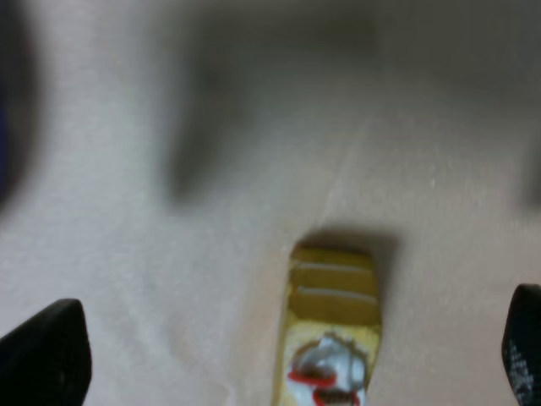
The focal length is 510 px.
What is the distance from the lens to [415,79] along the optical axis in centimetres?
12.9

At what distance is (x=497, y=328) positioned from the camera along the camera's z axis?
6.90 inches

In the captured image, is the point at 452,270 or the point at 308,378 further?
the point at 452,270

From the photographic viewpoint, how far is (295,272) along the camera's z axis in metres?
0.15

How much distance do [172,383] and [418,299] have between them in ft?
0.33

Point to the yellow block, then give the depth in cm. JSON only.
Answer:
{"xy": [332, 297], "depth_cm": 14.0}

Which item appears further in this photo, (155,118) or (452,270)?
(452,270)

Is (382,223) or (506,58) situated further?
(382,223)

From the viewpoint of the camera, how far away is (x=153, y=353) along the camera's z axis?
19.0cm

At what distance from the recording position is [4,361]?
93mm

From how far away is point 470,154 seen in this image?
13.9cm

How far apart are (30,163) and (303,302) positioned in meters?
0.09

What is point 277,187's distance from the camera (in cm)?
14.7

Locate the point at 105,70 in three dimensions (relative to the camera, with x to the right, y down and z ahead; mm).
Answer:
(-43, -34, 130)

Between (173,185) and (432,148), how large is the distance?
0.07 m

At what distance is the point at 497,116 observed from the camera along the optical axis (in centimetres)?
13.3

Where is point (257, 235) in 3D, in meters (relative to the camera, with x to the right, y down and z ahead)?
(-0.005, 0.009, 0.157)

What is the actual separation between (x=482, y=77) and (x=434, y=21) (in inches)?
0.75
